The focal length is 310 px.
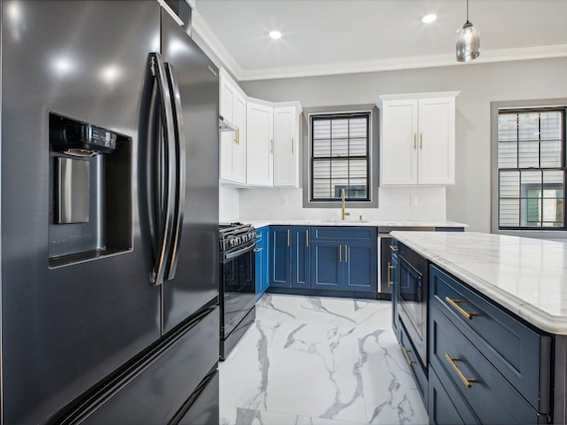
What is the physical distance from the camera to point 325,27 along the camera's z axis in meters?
3.33

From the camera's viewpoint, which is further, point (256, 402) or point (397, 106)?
point (397, 106)

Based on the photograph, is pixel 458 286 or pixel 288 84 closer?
pixel 458 286

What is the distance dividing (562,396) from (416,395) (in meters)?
1.39

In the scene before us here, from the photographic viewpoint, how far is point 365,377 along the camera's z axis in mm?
2000

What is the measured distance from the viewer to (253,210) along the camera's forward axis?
14.9ft

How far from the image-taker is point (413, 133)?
3790 millimetres

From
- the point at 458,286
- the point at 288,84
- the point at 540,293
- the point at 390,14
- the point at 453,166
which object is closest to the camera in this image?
the point at 540,293

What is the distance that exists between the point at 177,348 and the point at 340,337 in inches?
74.4

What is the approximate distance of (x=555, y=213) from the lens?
3.93 meters

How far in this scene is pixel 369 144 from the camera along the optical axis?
428cm

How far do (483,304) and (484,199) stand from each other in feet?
12.1

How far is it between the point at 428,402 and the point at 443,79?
12.9 ft

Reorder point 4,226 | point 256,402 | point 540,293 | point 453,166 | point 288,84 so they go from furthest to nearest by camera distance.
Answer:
point 288,84
point 453,166
point 256,402
point 540,293
point 4,226

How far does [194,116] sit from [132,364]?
81 cm

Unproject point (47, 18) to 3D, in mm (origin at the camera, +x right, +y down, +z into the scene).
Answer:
(-432, -355, 569)

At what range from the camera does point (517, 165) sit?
4.01m

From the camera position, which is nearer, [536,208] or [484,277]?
[484,277]

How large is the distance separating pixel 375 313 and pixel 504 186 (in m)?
2.52

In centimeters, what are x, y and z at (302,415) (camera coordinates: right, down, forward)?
(10, 108, 165)

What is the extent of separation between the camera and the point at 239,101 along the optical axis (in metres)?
3.70

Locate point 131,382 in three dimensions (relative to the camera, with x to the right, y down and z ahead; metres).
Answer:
(-0.39, 0.43, 0.79)

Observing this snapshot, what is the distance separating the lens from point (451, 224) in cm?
349
